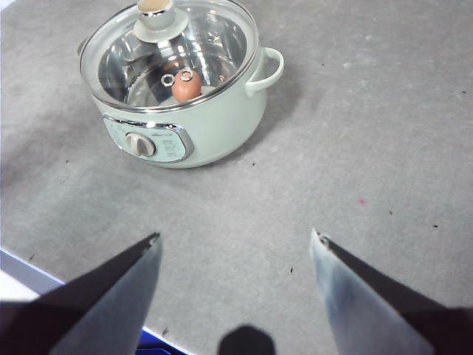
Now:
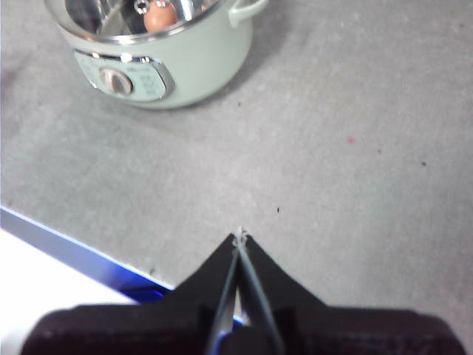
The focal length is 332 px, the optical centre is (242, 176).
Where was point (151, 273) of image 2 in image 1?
[164, 334]
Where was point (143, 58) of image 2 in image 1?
[167, 125]
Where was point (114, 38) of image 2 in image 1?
[140, 108]
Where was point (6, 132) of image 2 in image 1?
[33, 187]
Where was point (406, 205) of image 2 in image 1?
[420, 268]
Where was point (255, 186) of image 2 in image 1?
[268, 244]
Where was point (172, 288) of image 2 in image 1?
[184, 351]
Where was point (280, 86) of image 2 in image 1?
[292, 147]
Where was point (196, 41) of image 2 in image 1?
[216, 110]
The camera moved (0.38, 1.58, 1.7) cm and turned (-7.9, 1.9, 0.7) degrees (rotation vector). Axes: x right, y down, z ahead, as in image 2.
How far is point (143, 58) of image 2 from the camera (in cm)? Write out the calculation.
In image 1: (167, 125)
Lens distortion: small
Corrected for the turn = (167, 125) rotated by (7.9, -1.9, -0.7) degrees = (152, 77)
Shift in y = 77 − 58 = 19 px
Pixels from centre = 77 − 176 = -99 px
Depth = (focal length × move down − pixels from centre × move ahead) / shift = (332 × 1.58 − (-99) × 1.7) / 19 = (524.56 − (-168.3)) / 19 = 692.86 / 19 = 36.5 cm
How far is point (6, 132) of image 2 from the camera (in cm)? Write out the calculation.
In image 1: (33, 187)
Lens distortion: small
Corrected for the turn = (33, 187) rotated by (7.9, -1.9, -0.7) degrees = (16, 144)
Shift in y = 144 − 132 = 12 px
Pixels from centre = 144 − 176 = -32 px
Depth = (focal length × move down − pixels from centre × move ahead) / shift = (332 × 1.58 − (-32) × 1.7) / 12 = (524.56 − (-54.4)) / 12 = 578.96 / 12 = 48.2 cm
